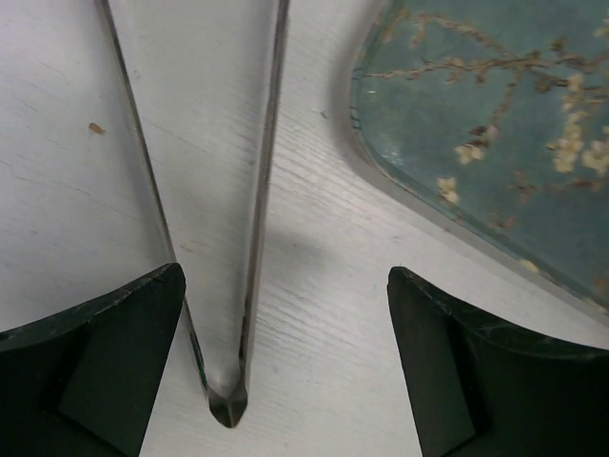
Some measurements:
> What's the z-distance of the spot at (x=402, y=71) from the camera? I need it in mm.
187
> How far is the spot at (x=470, y=288) away from the spot at (x=32, y=299)? I need it in mm.
230
> how far away is the spot at (x=102, y=31) from the spot at (x=402, y=71)
I need it in mm.
141
> Estimate depth: the spot at (x=432, y=345). I need it in mm.
100
> How far into the scene is the spot at (x=470, y=288), counting from the camera? I need it in mm.
220
> The spot at (x=174, y=160) to the spot at (x=556, y=241), how far? I need it in mm.
223
> Distance from camera to the spot at (x=556, y=241) minus distance to the spot at (x=32, y=299): what is it? I need it in mm.
52
